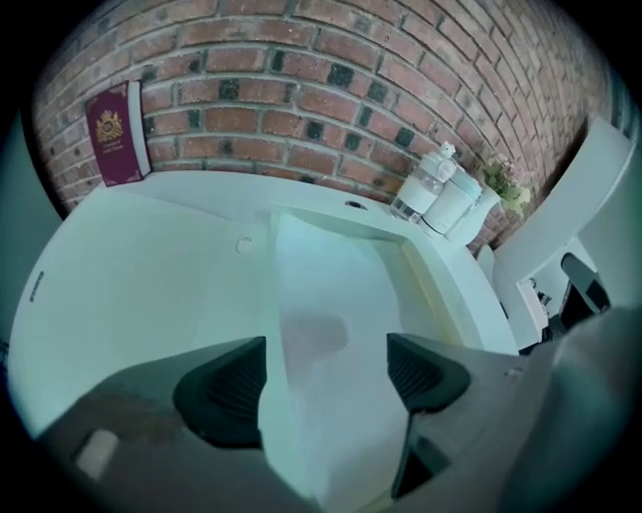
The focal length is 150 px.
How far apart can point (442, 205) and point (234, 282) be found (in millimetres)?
425

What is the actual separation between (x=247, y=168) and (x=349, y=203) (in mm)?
238

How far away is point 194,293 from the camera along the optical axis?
123 mm

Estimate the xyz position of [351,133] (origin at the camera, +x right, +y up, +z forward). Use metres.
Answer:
(0.059, 0.255, 0.253)

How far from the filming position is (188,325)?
0.104 meters

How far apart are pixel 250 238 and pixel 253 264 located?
0.039 meters

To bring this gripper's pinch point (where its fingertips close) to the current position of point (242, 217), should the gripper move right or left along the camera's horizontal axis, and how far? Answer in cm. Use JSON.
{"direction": "left", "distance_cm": 12.7}

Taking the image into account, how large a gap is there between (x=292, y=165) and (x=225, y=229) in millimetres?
214

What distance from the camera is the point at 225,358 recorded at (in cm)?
5.0

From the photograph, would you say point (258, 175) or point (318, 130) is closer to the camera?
point (318, 130)

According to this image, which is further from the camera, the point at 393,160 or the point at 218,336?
the point at 393,160

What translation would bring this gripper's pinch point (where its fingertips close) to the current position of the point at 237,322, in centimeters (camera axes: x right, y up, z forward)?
(-8.6, -0.4, 1.2)

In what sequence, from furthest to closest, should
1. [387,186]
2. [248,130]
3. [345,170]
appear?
[387,186], [345,170], [248,130]

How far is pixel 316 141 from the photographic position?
0.859ft

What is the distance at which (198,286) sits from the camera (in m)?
0.128

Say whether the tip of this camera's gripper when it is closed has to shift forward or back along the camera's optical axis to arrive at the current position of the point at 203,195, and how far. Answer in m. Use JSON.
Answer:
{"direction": "forward", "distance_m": 0.101}

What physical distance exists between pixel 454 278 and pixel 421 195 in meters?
0.194

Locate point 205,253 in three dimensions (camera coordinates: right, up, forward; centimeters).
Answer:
(-13.5, 0.6, 15.0)

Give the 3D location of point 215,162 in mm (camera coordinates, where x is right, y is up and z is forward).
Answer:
(-232, 209, 255)

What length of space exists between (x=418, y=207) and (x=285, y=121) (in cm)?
32.1

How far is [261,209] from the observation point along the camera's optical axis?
226mm

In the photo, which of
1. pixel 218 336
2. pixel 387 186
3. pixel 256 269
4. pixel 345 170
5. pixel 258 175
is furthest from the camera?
pixel 387 186

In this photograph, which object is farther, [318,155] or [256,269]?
[318,155]

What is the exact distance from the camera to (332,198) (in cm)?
30.7

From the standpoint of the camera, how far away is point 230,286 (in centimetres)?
13.8

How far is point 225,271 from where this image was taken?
0.146 meters

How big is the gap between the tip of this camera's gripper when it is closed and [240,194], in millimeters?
259
